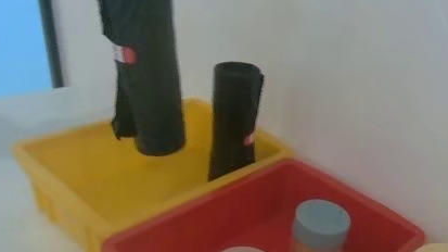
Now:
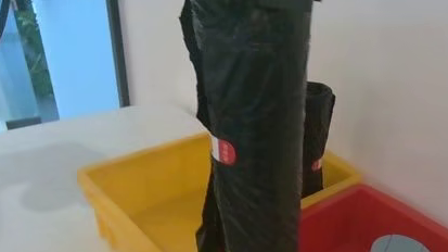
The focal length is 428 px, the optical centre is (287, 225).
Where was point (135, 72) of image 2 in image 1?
[67, 52]
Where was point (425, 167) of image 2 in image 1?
[346, 141]
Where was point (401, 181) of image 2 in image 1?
[326, 155]
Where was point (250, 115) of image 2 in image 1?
moved
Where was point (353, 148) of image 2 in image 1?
[282, 125]
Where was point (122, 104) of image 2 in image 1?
[55, 85]
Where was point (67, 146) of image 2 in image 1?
out of view
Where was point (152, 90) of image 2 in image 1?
[86, 71]
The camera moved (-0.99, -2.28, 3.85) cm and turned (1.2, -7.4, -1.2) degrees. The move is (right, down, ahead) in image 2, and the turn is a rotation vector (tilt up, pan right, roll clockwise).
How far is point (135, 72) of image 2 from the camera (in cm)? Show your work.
Same point in image 1: (67, 52)
Lens distortion: small
Without the rotation = (67, 52) rotated by (-1.2, 7.4, 1.2) degrees = (138, 68)
Shift in y = 68 - 72 = -4 px, too small to triangulate
Depth ≈ 82.4 cm
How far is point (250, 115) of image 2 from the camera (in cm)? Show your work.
Same point in image 1: it moved, so can't triangulate
Depth ≈ 17.1 cm
